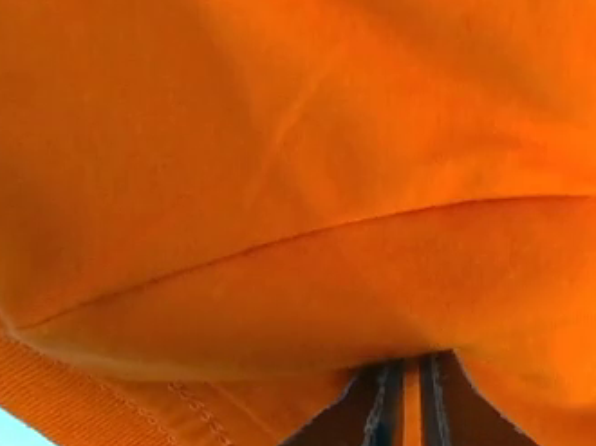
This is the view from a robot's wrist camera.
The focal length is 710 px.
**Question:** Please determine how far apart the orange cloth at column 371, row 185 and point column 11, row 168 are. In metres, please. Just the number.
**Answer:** 0.059

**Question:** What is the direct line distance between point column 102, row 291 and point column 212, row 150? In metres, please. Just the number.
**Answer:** 0.030

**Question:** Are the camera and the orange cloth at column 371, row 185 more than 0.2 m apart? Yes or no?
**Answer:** no

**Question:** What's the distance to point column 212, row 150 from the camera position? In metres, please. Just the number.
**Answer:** 0.126

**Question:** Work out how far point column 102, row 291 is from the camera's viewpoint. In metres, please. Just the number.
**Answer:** 0.126

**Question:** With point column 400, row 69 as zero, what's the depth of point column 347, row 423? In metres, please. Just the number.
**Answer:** -0.031

